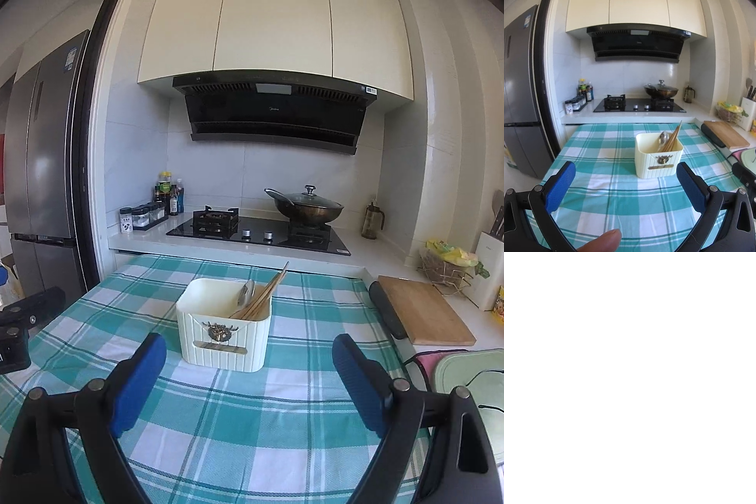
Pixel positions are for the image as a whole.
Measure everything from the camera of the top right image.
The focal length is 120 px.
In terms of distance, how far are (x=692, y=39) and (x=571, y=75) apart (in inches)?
50.42

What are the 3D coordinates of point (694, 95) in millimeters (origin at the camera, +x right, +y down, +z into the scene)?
(707, -337, 1144)

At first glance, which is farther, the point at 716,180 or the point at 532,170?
the point at 532,170

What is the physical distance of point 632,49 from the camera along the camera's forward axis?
0.98m

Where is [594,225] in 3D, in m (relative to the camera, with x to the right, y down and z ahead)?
(-0.096, 0.277, 0.239)

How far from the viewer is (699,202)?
0.205 feet

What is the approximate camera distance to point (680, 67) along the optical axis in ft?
3.85

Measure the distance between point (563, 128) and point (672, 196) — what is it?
858 mm

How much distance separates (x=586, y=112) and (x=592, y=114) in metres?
0.08

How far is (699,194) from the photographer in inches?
2.54

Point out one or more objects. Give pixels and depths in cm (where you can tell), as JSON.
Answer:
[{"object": "green checked tablecloth", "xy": [607, 184], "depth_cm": 38.3}, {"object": "metal spoon", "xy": [663, 137], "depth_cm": 45.3}, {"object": "cream utensil box", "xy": [658, 162], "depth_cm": 37.4}, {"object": "fridge", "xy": [516, 108]}]

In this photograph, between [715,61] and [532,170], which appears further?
[532,170]

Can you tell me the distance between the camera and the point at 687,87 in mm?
1162

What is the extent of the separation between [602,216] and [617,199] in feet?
0.25

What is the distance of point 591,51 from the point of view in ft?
3.54

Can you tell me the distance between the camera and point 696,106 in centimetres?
108.2

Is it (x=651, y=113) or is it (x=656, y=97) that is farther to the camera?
(x=656, y=97)

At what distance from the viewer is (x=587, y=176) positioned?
41.2 cm
